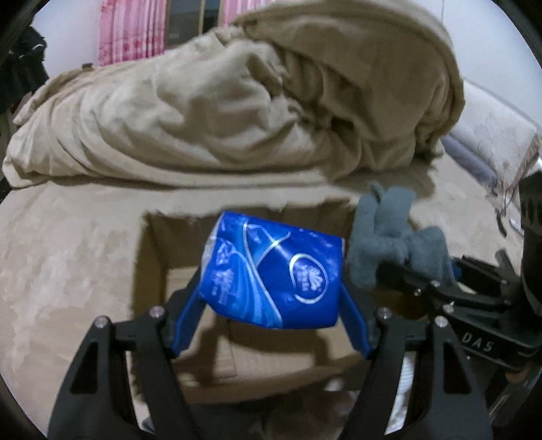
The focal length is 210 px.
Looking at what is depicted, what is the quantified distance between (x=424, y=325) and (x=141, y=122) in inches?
13.59

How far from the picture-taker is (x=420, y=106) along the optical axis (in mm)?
217

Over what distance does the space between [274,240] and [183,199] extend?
7.76 inches

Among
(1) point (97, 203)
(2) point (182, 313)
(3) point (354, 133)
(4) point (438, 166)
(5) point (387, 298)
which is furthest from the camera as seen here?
(4) point (438, 166)

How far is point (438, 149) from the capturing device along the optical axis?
1.481 feet

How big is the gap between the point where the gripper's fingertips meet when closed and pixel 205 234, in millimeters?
63

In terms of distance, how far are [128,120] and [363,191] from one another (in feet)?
1.278

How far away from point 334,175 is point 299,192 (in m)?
0.078

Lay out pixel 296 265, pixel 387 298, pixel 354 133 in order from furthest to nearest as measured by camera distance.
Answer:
pixel 354 133 > pixel 387 298 > pixel 296 265

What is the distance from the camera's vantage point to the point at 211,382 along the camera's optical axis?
113 millimetres

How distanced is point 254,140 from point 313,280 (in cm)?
21.6

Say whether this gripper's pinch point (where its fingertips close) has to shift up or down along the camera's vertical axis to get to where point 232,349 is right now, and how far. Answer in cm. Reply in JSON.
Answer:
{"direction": "down", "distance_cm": 6.6}

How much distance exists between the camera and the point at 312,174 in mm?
325

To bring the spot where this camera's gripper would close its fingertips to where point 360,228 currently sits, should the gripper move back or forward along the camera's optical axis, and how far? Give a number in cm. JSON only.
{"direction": "forward", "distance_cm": 3.6}

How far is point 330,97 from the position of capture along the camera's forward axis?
0.259m

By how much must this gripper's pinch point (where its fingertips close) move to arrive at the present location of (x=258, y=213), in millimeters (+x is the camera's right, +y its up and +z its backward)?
(-8, 39, -31)

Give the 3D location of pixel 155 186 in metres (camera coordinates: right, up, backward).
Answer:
(-0.168, 0.048, -0.274)

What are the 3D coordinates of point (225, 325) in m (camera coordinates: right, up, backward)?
(-0.036, -0.086, -0.150)

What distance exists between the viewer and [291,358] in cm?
13.5

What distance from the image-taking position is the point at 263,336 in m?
0.147

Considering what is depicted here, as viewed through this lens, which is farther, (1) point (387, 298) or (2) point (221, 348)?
(1) point (387, 298)

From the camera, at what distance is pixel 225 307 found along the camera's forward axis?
0.092 m

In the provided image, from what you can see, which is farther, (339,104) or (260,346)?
(339,104)

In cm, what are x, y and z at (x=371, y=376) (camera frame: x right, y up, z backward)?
(3.1, -4.8, -4.4)

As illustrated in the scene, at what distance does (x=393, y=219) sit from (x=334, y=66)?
0.713 feet

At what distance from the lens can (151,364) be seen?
0.047 meters

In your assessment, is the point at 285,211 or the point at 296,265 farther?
the point at 285,211
